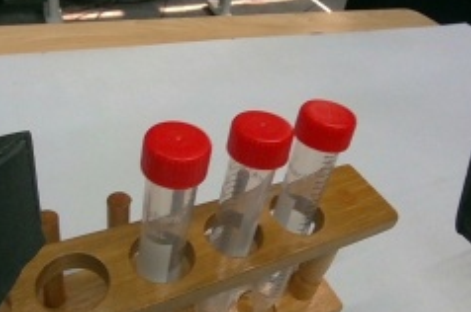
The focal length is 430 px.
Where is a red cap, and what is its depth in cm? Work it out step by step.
Position in the image: (177, 143)
Opposite edges: (144, 151), (208, 160)
Size in pixels = sqrt((208 - 144)**2 + (160 - 151)**2) = 65 px
Actual size ~ 1.9 cm
Distance from the camera = focal length * actual size / size in pixels = 430 * 1.9 / 65 = 12.6 cm
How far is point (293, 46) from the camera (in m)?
0.489
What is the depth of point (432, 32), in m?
0.591
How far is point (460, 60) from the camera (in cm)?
53.2
